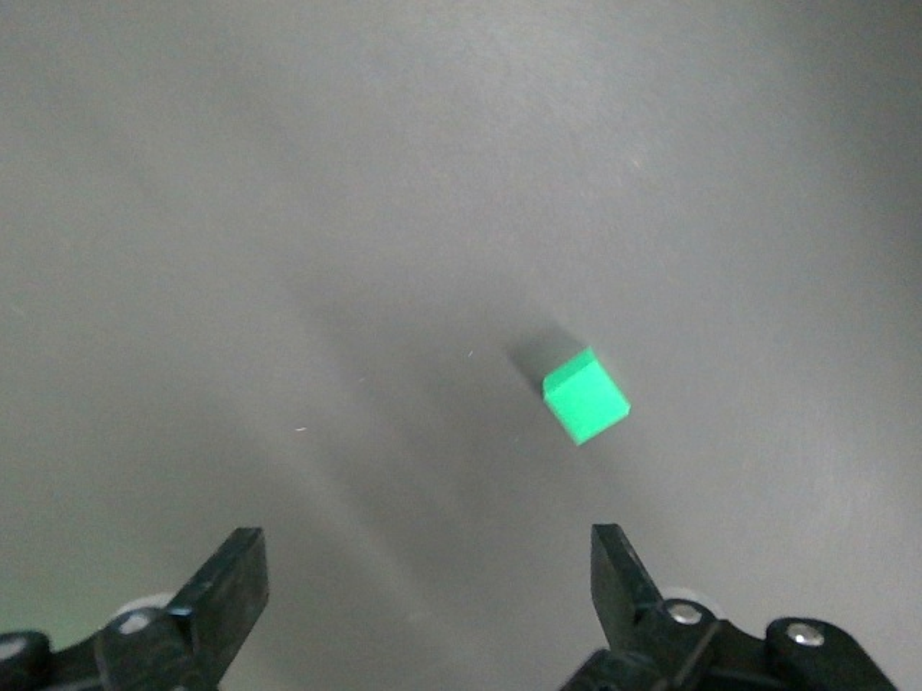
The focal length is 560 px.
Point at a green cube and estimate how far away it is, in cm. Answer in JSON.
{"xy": [587, 402], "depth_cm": 31.1}
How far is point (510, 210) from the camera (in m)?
0.324
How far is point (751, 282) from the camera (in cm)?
31.9
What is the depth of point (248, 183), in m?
0.336
